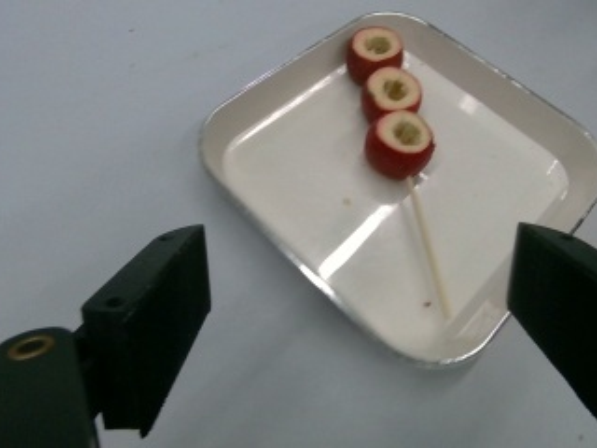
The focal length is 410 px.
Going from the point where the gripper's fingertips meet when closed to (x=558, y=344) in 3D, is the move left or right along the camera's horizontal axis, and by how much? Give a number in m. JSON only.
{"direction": "right", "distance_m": 0.039}

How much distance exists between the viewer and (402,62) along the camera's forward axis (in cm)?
21.2

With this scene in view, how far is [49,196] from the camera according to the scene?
0.599ft

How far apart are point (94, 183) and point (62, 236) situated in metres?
0.027

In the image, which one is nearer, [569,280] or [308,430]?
[569,280]

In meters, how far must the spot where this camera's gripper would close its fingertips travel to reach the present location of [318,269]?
0.058

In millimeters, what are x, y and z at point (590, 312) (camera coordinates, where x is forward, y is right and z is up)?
(71, 54, -16)

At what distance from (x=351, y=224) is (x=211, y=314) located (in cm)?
7.0

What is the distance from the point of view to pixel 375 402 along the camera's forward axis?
5.87 inches

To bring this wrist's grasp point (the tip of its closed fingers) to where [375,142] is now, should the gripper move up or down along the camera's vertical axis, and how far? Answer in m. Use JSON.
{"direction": "up", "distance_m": 0.043}

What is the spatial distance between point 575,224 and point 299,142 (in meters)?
0.128

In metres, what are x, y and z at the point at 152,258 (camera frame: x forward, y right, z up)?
(0.081, -0.029, -0.007)

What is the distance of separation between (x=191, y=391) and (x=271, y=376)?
2.9 cm

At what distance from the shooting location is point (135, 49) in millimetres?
226

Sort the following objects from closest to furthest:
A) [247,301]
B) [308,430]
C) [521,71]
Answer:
[308,430], [247,301], [521,71]

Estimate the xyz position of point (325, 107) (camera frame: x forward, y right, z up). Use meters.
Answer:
(0.209, 0.014, 0.060)

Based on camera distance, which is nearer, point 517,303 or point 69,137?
point 517,303

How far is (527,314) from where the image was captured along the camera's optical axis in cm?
9.1

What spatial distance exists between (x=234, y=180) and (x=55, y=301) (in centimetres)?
8.7

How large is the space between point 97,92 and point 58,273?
9.8cm

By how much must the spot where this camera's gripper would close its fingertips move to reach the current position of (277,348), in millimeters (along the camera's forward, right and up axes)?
(44, -23, -40)

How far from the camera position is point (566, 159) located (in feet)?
0.646

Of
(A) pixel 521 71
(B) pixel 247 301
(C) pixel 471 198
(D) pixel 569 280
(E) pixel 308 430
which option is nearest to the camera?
(D) pixel 569 280

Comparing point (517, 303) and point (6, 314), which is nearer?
point (517, 303)

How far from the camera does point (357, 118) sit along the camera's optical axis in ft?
0.678

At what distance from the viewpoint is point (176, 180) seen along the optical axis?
0.189 metres

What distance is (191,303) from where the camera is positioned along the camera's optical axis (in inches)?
3.57
